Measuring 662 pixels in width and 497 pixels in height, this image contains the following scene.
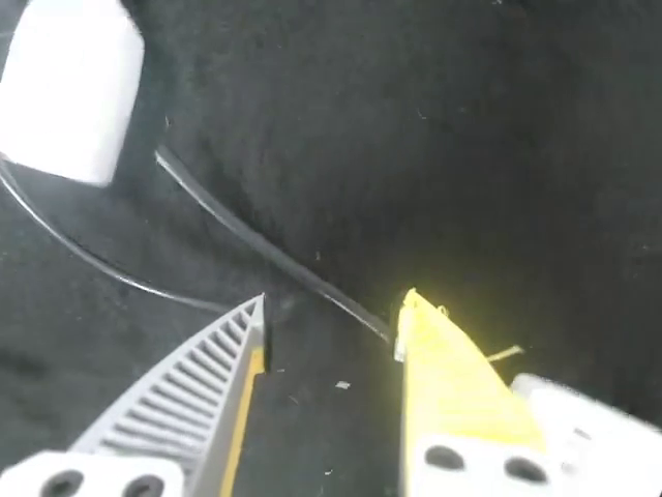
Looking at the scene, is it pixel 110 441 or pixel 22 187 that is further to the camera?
pixel 22 187

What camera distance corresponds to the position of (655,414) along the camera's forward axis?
15.3 centimetres

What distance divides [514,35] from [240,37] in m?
0.090

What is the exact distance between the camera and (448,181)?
0.155m

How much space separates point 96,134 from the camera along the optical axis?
0.443ft

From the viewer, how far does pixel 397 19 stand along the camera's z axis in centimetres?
15.6

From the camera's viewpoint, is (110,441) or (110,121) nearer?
(110,441)

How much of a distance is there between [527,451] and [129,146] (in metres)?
0.141

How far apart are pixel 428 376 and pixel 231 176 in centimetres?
9.3

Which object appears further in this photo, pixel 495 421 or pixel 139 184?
pixel 139 184

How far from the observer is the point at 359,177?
155 millimetres

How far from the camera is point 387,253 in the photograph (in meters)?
0.155

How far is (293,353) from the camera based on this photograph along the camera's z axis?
155mm

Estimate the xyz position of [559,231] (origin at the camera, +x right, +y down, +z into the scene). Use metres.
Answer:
(0.078, -0.004, 0.155)

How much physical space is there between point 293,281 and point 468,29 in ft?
0.331

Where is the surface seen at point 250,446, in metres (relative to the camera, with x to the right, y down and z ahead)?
(-0.023, 0.067, 0.155)

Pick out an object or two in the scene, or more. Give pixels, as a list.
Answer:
- dark wire [248,240]

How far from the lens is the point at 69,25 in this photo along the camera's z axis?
13.4 cm
